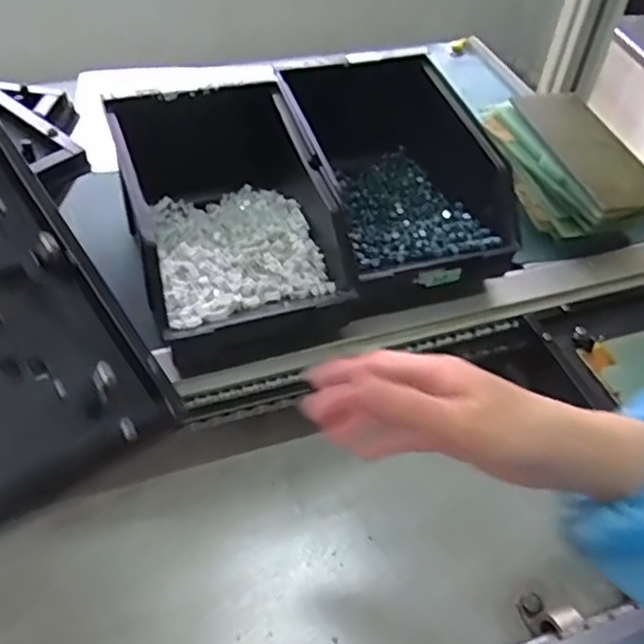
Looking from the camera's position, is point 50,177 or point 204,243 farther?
point 204,243

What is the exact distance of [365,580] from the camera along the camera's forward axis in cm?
51.1

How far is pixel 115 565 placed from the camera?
0.50 metres

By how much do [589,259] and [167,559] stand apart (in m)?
0.47

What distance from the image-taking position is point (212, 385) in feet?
1.66

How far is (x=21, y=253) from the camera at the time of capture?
13.45 inches

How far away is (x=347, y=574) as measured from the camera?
51.4 centimetres

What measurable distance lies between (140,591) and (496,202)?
1.399 feet

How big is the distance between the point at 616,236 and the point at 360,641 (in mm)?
471

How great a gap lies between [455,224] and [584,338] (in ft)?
0.48

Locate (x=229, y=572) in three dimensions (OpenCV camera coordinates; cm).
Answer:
(-7.4, 20.2, 51.9)

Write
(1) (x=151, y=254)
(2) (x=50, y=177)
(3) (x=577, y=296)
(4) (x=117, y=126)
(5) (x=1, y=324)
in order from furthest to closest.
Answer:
(3) (x=577, y=296) → (4) (x=117, y=126) → (1) (x=151, y=254) → (2) (x=50, y=177) → (5) (x=1, y=324)

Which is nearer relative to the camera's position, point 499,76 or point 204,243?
point 204,243

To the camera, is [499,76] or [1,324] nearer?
[1,324]

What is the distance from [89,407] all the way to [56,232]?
4.24 inches

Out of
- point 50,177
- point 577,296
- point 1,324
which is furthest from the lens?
point 577,296

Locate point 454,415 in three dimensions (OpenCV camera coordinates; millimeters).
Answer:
(69, 49, 336)

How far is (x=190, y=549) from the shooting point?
0.52m

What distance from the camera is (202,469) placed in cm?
56.0

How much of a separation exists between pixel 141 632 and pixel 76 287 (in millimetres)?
283

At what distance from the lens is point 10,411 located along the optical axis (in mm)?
297

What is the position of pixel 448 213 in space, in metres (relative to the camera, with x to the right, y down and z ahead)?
(0.116, -0.100, 0.589)

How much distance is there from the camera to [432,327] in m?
0.56
